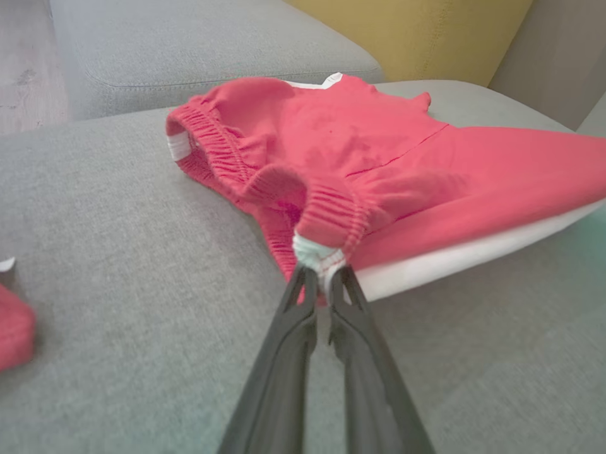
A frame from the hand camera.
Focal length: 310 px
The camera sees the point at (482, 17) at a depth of 60.1 cm.
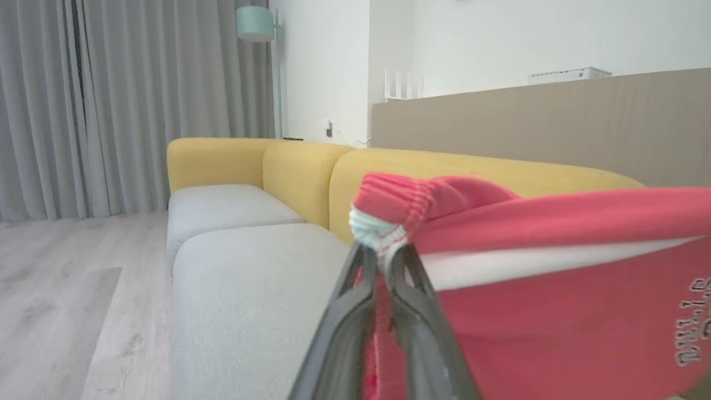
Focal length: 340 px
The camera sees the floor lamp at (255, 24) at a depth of 274.5 cm.
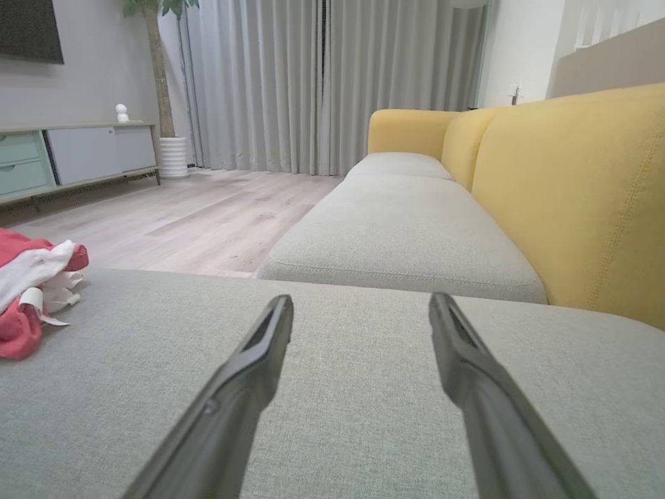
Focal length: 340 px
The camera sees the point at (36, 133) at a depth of 200.1 cm.
